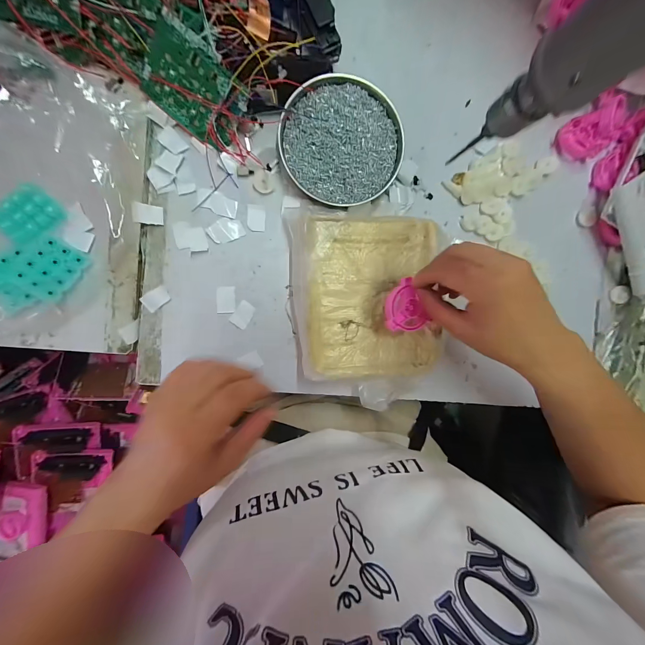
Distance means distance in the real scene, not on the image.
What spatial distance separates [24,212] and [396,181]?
39.2 centimetres

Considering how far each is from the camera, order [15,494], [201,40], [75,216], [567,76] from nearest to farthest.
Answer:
[567,76]
[201,40]
[75,216]
[15,494]

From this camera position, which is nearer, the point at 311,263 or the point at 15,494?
the point at 311,263

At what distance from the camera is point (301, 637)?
0.153 metres

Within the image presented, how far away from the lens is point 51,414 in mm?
563

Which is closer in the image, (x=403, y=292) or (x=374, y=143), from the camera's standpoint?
(x=403, y=292)

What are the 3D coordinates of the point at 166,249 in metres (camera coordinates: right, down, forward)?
(-0.175, -0.082, 0.316)

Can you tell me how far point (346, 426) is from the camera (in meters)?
0.373

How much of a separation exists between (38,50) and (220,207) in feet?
0.654

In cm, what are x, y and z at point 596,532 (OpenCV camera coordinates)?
(23.6, 18.0, 24.2)

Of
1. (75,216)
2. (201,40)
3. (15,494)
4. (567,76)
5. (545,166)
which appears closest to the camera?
(567,76)

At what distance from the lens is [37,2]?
257mm

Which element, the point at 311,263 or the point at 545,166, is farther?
the point at 545,166

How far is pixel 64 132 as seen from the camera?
0.924 ft

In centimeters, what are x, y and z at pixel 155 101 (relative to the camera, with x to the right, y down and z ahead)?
(-17.2, -22.8, 29.1)

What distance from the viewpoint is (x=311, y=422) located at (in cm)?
36.9

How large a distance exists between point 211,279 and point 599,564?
0.426m

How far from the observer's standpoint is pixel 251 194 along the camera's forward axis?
0.322 metres

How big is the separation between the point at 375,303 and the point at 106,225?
30.3 cm

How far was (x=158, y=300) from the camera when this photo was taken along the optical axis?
0.315m

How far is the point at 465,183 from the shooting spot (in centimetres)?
34.6

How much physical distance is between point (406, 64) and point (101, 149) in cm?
35.6

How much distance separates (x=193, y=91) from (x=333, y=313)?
265mm
